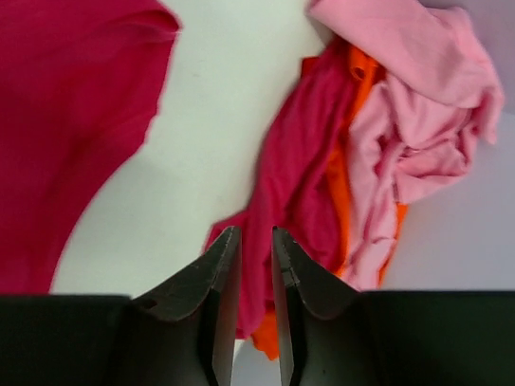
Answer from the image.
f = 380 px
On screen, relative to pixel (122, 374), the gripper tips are higher.
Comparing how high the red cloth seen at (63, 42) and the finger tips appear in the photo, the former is higher.
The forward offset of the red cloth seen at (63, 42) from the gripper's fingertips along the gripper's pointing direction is 10 centimetres.
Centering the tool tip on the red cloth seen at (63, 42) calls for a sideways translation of 10 centimetres to the left.
